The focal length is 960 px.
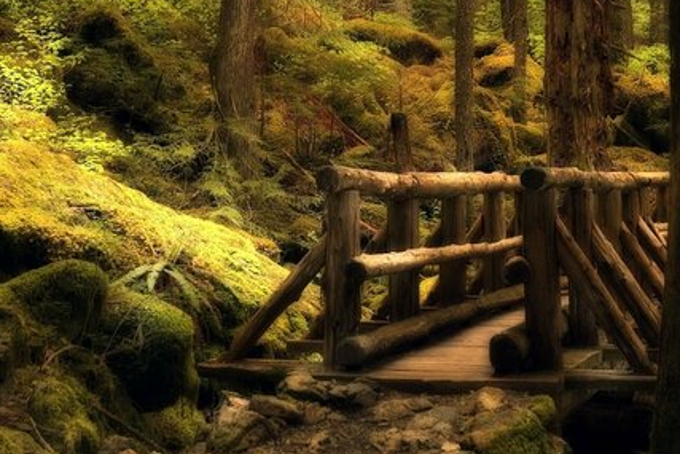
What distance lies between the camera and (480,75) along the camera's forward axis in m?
23.3

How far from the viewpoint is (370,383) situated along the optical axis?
7.08 m

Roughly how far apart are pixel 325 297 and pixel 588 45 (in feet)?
21.6

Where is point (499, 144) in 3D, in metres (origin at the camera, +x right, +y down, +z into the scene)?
(3.32, -1.72, 19.94)

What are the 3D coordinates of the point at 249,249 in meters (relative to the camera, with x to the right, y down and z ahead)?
(-0.97, 0.24, 10.32)

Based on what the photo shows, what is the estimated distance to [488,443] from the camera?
5.84 metres

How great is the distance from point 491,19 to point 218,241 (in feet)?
76.8

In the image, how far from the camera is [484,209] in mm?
10761

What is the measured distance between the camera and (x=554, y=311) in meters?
7.33

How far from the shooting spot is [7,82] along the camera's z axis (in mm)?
11813

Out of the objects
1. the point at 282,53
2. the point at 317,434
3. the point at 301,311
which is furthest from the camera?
the point at 282,53

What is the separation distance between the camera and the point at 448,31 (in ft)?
95.3

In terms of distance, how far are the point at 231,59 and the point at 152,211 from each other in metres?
5.29

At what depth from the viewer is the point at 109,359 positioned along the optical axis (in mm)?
7358

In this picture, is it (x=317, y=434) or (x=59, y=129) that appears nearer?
(x=317, y=434)

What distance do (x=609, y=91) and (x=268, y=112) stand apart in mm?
7001

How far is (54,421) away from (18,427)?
326 millimetres

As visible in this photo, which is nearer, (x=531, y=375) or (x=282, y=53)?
(x=531, y=375)

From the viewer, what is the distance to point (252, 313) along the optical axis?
9.08 m

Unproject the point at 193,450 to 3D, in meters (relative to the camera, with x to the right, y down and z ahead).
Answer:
(-0.97, 1.48, 6.42)

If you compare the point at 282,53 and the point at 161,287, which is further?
the point at 282,53

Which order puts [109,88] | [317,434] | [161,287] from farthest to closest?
[109,88], [161,287], [317,434]

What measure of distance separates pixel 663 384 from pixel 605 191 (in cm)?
363
